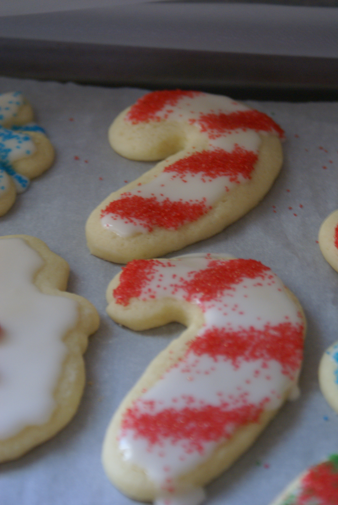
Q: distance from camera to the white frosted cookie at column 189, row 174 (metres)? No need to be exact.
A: 0.26 metres
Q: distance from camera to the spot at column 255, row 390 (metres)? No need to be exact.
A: 0.21 metres
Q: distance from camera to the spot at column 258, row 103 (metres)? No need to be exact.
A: 0.30 metres
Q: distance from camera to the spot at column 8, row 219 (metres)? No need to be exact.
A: 0.26 metres
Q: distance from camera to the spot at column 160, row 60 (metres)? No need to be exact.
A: 0.29 metres
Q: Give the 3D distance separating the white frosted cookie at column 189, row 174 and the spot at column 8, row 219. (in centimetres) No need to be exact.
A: 6 centimetres
